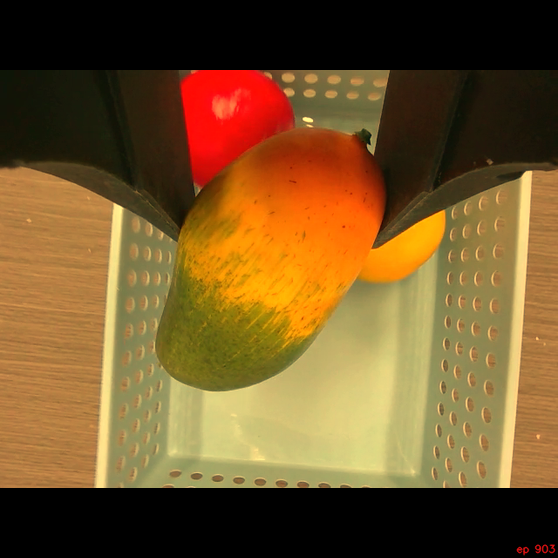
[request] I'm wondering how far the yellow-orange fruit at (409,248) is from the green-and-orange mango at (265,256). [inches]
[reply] 5.0
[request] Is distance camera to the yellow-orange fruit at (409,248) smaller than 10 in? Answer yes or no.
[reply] Yes.
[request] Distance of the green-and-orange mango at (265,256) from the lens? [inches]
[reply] 3.8
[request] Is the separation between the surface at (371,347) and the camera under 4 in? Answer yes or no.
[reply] No.
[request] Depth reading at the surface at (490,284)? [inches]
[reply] 7.5
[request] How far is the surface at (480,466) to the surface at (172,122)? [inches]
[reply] 8.9
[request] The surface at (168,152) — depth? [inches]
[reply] 4.1
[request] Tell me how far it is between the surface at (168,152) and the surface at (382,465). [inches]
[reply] 10.1
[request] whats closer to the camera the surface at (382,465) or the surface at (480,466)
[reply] surface at (480,466)
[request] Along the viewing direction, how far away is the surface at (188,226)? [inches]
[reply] 4.3
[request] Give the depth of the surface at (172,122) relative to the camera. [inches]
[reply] 4.3
